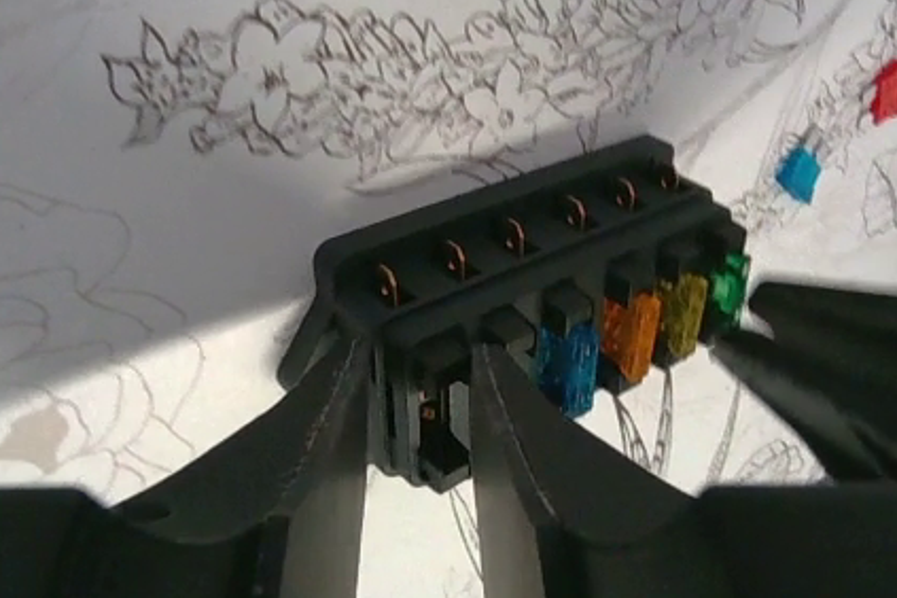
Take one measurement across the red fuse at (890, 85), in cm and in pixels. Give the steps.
Actual size ~ 1.9 cm
Edge pixels: (885, 118), (894, 60)
Apparent size = sqrt((894 - 885)**2 + (118 - 60)**2) = 59 px
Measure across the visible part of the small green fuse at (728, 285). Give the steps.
Actual size ~ 1.4 cm
Edge pixels: (724, 317), (732, 254)
Apparent size = sqrt((732 - 724)**2 + (317 - 254)**2) = 64 px
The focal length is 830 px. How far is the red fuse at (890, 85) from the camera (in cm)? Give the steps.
Distance from the camera = focal length * actual size / apparent size = 830 * 1.9 / 59 = 26.7 cm
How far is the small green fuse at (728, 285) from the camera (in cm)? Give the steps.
Distance from the camera = focal length * actual size / apparent size = 830 * 1.4 / 64 = 18.2 cm
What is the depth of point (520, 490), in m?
0.081
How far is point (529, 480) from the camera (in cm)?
8.4
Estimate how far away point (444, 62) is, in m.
0.157
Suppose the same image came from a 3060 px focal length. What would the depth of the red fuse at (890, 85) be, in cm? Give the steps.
Distance from the camera = focal length * actual size / apparent size = 3060 * 1.9 / 59 = 98.5 cm
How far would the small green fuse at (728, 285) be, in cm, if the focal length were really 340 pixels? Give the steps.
Distance from the camera = focal length * actual size / apparent size = 340 * 1.4 / 64 = 7.4 cm
